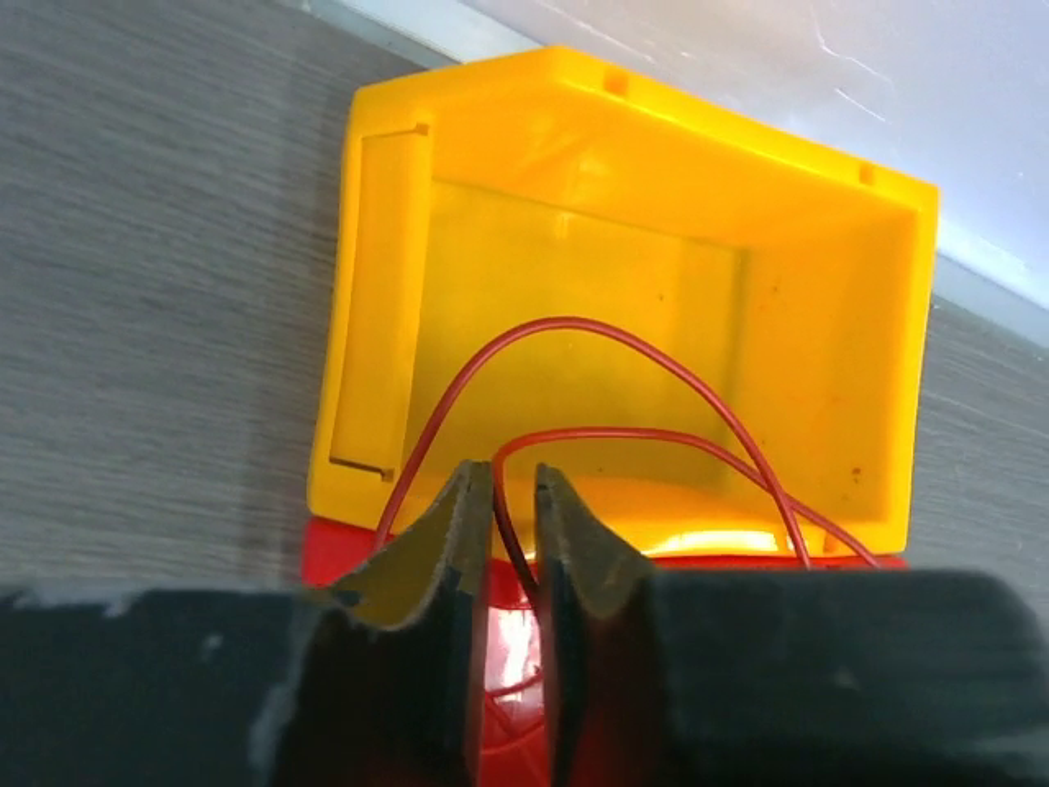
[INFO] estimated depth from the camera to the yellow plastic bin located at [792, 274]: 243 mm.
